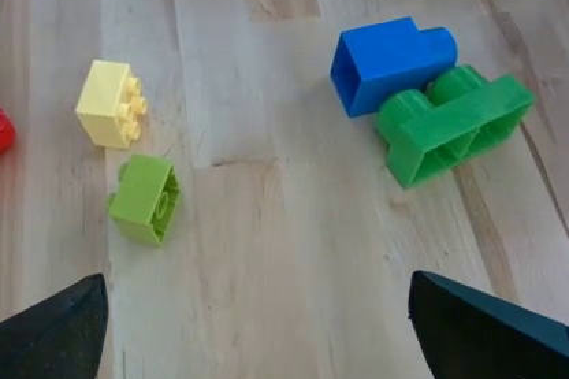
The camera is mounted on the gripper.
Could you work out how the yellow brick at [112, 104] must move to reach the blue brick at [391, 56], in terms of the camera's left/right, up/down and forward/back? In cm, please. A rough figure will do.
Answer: right: 14 cm / up: 2 cm / forward: 0 cm
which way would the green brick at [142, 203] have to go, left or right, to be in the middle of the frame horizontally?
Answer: right
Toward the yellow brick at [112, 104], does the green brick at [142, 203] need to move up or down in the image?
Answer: up
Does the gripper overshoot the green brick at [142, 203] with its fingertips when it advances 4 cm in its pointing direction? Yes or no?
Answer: no
